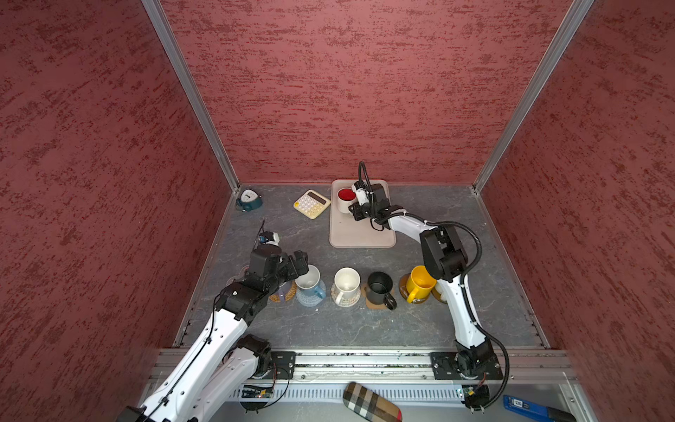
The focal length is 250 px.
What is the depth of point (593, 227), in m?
0.689
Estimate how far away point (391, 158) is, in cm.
114.4
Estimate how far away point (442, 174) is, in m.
1.213
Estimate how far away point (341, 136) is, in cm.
105.3
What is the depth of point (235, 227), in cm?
108.7
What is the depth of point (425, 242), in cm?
63.9
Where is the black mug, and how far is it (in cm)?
(379, 284), 90.1 cm
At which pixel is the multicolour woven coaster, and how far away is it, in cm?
(346, 301), 87.5 cm
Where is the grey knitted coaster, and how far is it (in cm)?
(314, 300), 88.3 cm
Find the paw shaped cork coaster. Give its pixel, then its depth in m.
(370, 306), 0.865 m
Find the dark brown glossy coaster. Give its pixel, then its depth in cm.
(402, 285), 91.5 cm
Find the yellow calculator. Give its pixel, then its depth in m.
(312, 203), 1.141 m
